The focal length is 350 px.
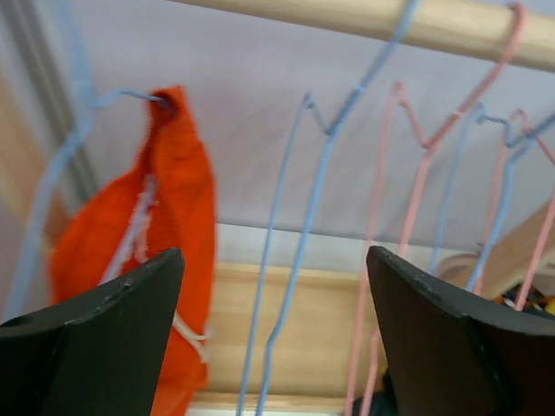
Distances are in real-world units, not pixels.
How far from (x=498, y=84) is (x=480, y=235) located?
416 millimetres

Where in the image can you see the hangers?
(303, 247)

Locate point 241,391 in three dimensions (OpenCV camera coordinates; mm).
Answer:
(-56, 286, 539)

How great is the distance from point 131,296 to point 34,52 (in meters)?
0.514

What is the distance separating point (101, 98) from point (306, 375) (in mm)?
551

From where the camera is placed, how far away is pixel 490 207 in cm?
71.8

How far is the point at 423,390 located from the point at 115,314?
0.257 feet

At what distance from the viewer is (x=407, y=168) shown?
632 millimetres

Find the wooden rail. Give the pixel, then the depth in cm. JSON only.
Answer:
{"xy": [456, 26], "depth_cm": 18.7}

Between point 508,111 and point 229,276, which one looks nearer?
point 508,111

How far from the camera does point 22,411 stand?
5.7 cm

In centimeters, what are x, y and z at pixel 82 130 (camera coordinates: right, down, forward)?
(-32.0, -12.7, 57.0)

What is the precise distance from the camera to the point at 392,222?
2.516 ft

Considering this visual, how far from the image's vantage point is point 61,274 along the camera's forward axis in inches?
12.09

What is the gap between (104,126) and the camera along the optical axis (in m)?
0.564

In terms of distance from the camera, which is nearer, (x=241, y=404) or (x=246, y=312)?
(x=241, y=404)

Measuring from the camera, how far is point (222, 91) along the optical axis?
0.512m

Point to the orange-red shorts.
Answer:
(172,202)

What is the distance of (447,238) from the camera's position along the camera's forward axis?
81.0 centimetres

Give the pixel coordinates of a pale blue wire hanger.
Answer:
(41, 193)

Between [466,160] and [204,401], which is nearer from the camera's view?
[204,401]
